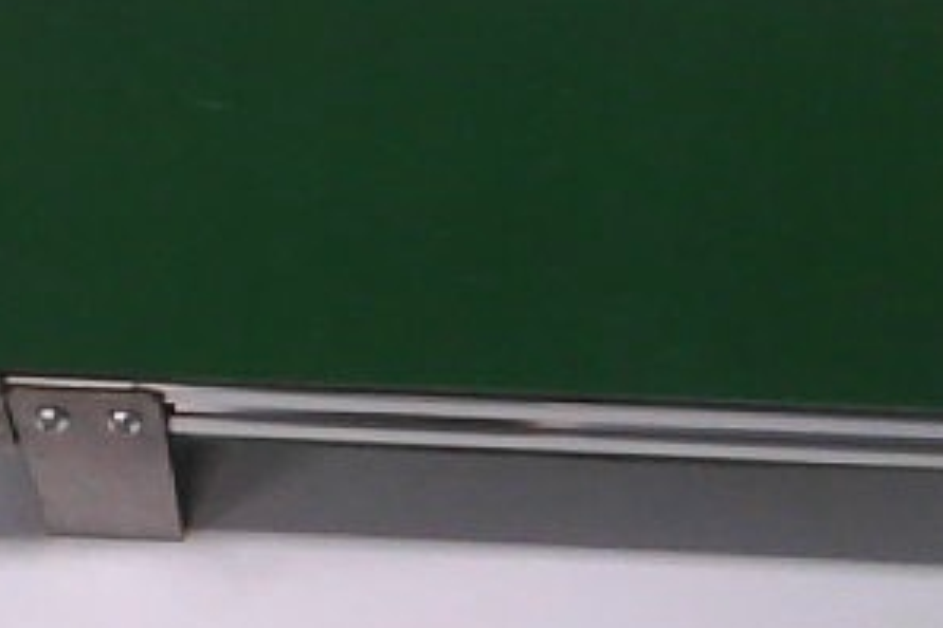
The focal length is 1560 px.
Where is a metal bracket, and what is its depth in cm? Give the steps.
Pixel: (96, 445)
Opposite edges: (26, 458), (169, 458)
Span in pixels = 169 − 26 = 143 px
True span ≈ 3.3 cm
Depth = focal length × true span / span in pixels = 1560 × 3.3 / 143 = 36.0 cm
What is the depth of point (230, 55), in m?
0.38
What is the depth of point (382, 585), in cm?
38.8
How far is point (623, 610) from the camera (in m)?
0.39
